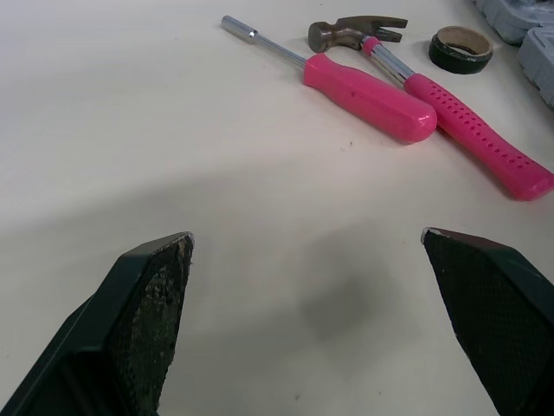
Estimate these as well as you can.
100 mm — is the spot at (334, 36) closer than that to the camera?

No.

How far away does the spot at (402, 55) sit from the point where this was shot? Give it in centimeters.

Roughly 24 cm.

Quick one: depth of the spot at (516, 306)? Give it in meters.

Roughly 0.06 m from the viewpoint.

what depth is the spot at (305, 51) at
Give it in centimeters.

It's 23 cm away.

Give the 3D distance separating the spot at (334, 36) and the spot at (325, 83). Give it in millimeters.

approx 51 mm

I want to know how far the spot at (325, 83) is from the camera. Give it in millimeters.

Close to 198 mm.

